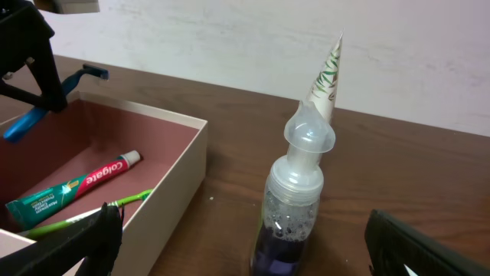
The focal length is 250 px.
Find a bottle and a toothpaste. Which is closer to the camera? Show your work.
Bottle: at (295, 179), depth ≈ 16.9 cm
Toothpaste: at (31, 209), depth ≈ 26.4 cm
Comparison: 16.9 < 26.4
Closer: bottle
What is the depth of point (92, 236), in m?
0.077
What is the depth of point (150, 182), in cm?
32.9
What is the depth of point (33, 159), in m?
0.287
